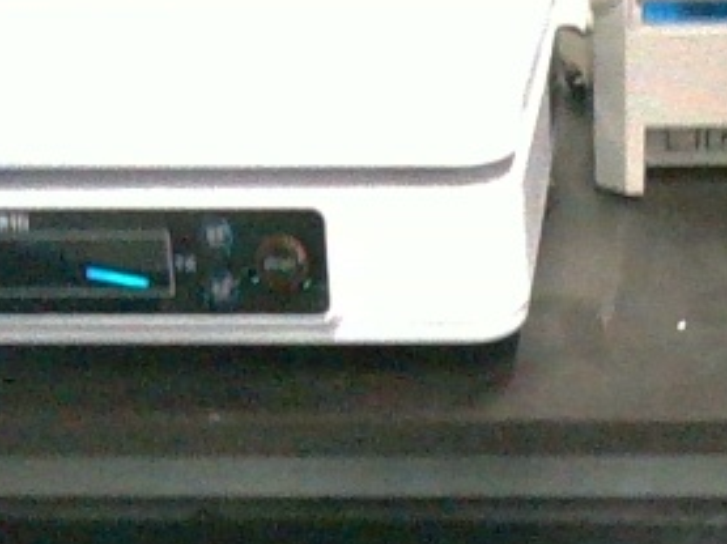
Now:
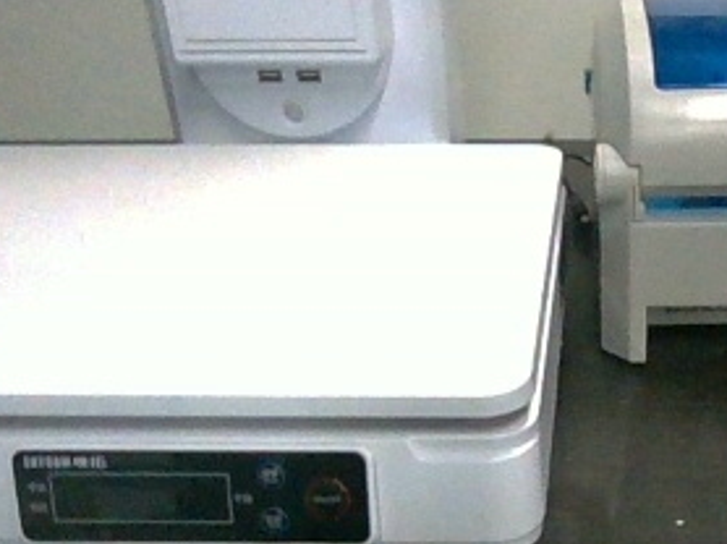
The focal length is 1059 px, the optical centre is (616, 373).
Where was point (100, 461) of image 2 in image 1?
[22, 221]
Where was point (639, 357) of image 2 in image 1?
[636, 187]
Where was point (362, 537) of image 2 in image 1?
[322, 307]
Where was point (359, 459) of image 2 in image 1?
[317, 216]
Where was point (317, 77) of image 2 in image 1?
out of view
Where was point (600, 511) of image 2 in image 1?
[592, 319]
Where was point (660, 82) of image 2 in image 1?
out of view
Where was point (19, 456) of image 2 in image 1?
out of view
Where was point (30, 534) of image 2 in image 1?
out of view
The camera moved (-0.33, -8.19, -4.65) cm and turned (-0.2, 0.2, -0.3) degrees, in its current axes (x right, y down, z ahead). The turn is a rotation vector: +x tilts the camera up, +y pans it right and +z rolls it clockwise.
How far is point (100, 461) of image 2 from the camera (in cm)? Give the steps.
Match in image 1: (22, 221)
Lens distortion: small
With the camera's turn undone = (22, 221) rotated by (0.2, -0.2, 0.3) degrees = (18, 214)
Shift in y = 214 − 461 = -247 px
Pixels from centre = 214 − 373 = -159 px
Depth = (focal length × move down − pixels from centre × move ahead) / shift = (1059 × (-8.19) − (-159) × (-4.65)) / (-247) = (-8673.21 − 739.35) / (-247) = -9412.56 / (-247) = 38.1 cm
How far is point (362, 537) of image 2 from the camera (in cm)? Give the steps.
Match in image 1: (322, 307)
Lens distortion: small
With the camera's turn undone = (322, 307) rotated by (0.2, -0.2, 0.3) degrees = (318, 302)
Shift in y = 302 − 537 = -235 px
Pixels from centre = 302 − 373 = -71 px
Depth = (focal length × move down − pixels from centre × move ahead) / shift = (1059 × (-8.19) − (-71) × (-4.65)) / (-235) = (-8673.21 − 330.15) / (-235) = -9003.36 / (-235) = 38.3 cm
